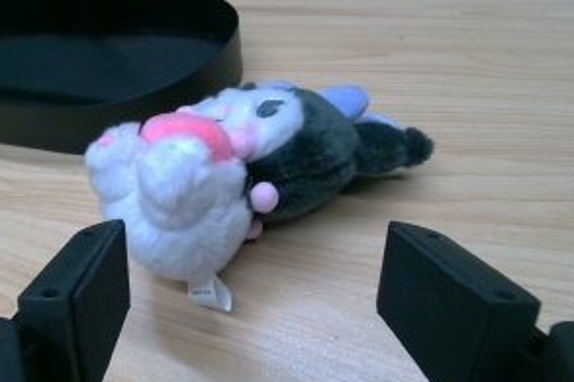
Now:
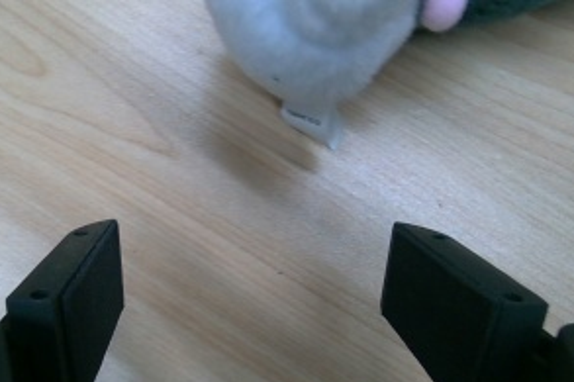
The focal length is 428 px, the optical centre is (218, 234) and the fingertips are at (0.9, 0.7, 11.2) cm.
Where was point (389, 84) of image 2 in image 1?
[270, 261]
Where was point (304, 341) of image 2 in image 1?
out of view
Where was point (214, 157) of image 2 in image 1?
[141, 342]
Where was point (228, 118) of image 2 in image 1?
[150, 311]
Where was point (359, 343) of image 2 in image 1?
out of view
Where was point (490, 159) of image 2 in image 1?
[366, 294]
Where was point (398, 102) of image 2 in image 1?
[281, 272]
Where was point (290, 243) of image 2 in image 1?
out of view
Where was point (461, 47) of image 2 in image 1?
[317, 227]
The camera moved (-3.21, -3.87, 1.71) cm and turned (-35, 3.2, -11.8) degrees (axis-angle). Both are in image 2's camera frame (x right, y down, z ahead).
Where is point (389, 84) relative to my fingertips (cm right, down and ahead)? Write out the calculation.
Match in image 1: (270, 261)
Lens distortion: small
Corrected for the turn = (270, 261) rotated by (35, -3.2, 11.8) degrees = (274, -14)
Shift in x = 274 - 389 = -115 px
Pixels from centre = 274 - 218 = 56 px
Depth = (focal length * move right - pixels from centre * move ahead) / shift = (428 * (-3.21) - 56 * 1.71) / (-115) = (-1373.88 - 95.76) / (-115) = -1469.64 / (-115) = 12.8 cm
Right of the camera = (x - centre x) * depth / focal length = (389 - 218) * 12.8 / 428 = 5.1 cm
Down from the camera = (y - centre y) * depth / focal length = (84 - 234) * 12.8 / 428 = -4.5 cm
From the fingertips = (right, down, depth) - fingertips = (5.1, -4.5, 12.8) - (0.9, 0.7, 11.2) = (4.2, -5.2, 1.6) cm
If I closed now, would that point be between the fingertips? no
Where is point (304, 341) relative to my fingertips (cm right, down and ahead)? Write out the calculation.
Match in image 1: out of view, so can't triangulate
Estimated depth ~ 11.9 cm
Right of the camera = (x - centre x) * depth / focal length = (304 - 218) * 11.9 / 428 = 2.4 cm
Down from the camera = (y - centre y) * depth / focal length = (341 - 234) * 11.9 / 428 = 3.0 cm
From the fingertips = (right, down, depth) - fingertips = (2.4, 3.0, 11.9) - (0.9, 0.7, 11.2) = (1.5, 2.3, 0.7) cm
If I closed now, would that point be between the fingertips? no
